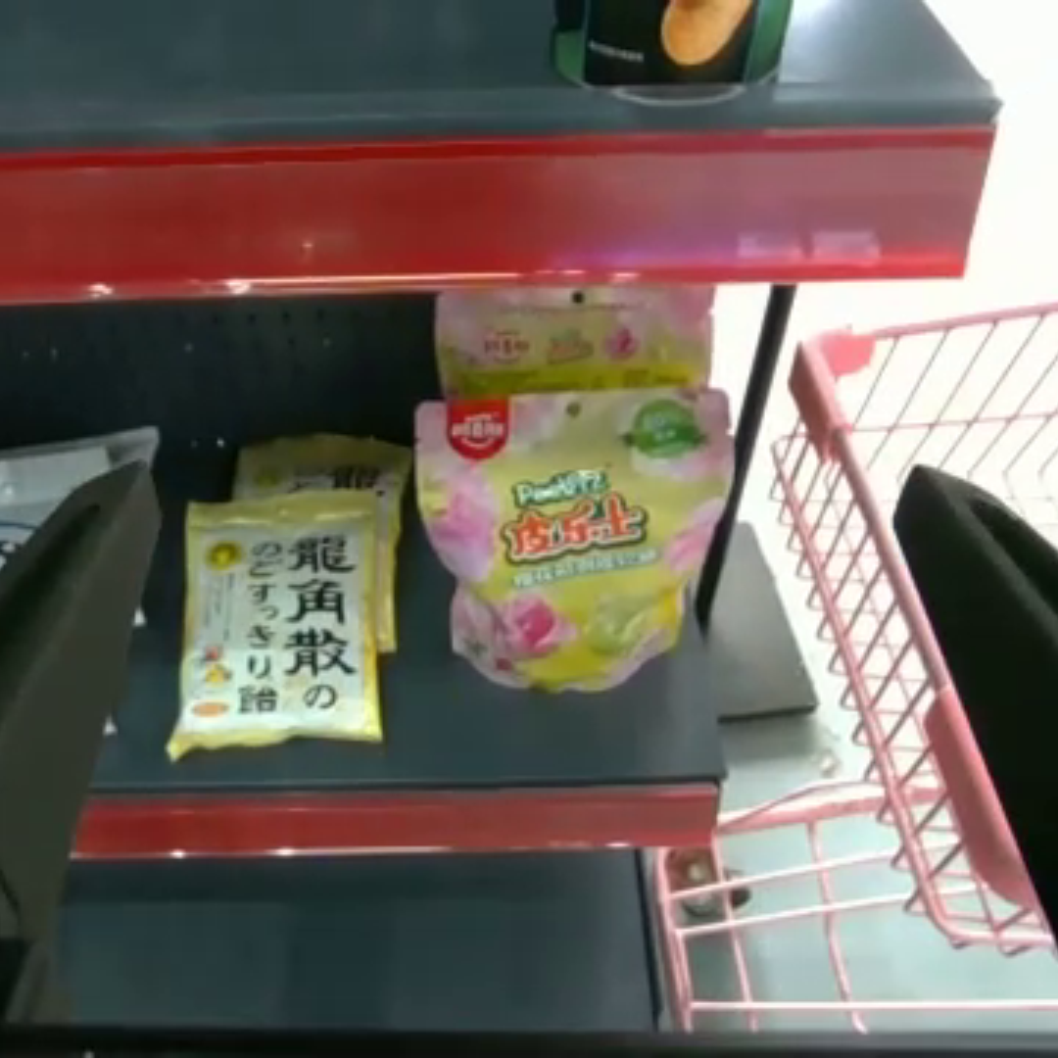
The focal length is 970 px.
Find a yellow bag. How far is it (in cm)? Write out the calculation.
Location: (283, 624)
Endpoints: (184, 626), (372, 624)
Size in pixels = √((372 - 184)² + (626 - 624)²) = 188 px
True size ≈ 12.3 cm
Depth = focal length × true size / size in pixels = 970 × 12.3 / 188 = 63.5 cm
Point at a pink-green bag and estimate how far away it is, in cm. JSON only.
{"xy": [577, 515], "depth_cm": 53.0}
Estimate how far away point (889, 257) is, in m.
0.266
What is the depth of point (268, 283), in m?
0.271
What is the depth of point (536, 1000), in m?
0.865
